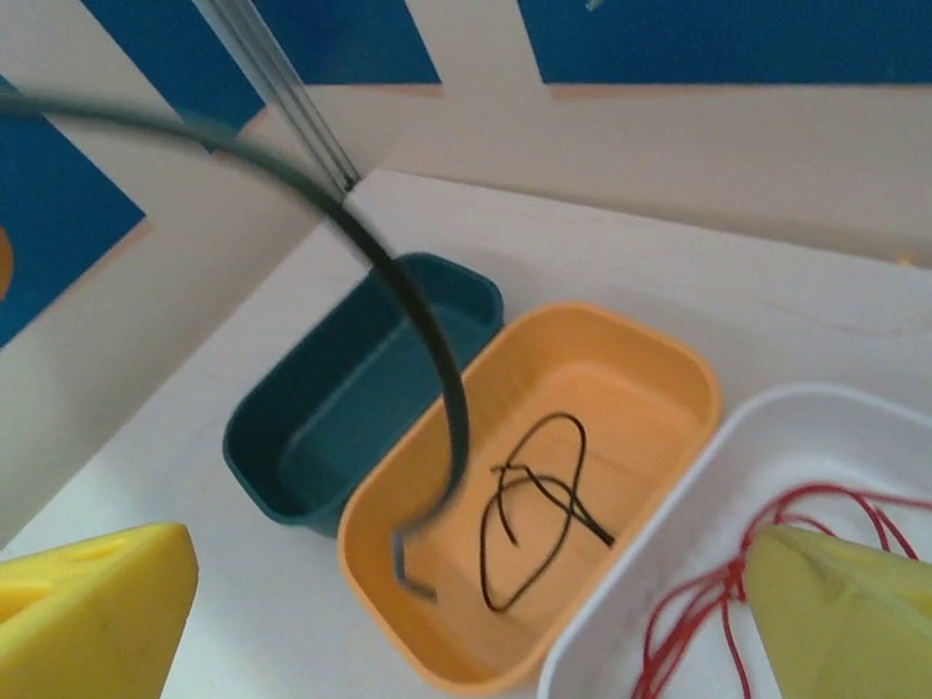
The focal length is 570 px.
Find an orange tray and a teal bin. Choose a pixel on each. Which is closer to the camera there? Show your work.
Orange tray: pixel (642, 393), depth ~ 40.9 cm
Teal bin: pixel (309, 433), depth ~ 52.5 cm
Depths: 40.9 < 52.5
Closer: orange tray
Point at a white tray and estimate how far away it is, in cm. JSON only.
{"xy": [801, 433], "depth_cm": 32.3}
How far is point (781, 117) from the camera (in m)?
0.38
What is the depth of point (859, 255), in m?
0.42
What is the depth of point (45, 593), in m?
0.07
